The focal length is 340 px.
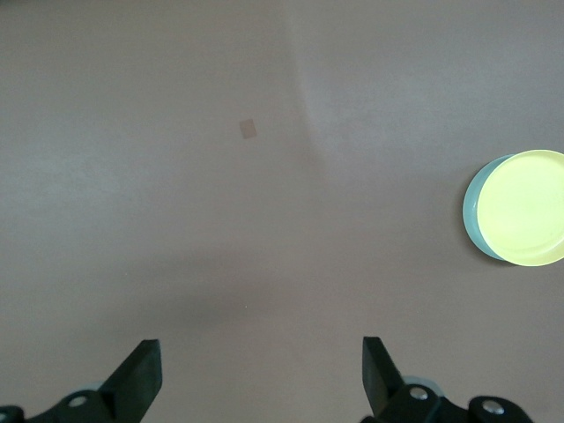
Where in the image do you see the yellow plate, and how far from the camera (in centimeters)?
[523, 207], 55.0 centimeters

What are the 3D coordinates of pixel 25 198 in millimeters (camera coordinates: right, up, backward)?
(-450, 29, -587)

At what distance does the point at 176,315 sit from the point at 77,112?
1.262ft

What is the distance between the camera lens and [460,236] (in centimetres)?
57.5

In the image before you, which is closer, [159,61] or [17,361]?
[159,61]

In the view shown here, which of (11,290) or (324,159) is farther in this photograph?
(11,290)

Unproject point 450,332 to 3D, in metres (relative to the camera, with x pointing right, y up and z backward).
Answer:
(0.290, -0.205, -0.593)

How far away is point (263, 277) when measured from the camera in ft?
1.94

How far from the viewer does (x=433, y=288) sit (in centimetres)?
58.5

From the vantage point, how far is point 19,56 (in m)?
0.56

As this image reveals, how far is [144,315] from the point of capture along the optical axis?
23.79 inches

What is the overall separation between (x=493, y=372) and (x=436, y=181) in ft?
1.17

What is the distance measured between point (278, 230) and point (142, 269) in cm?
24.9

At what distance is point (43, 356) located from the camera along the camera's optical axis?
619mm

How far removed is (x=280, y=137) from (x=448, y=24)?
1.052ft

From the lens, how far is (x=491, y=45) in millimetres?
539

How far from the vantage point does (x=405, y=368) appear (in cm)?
60.1
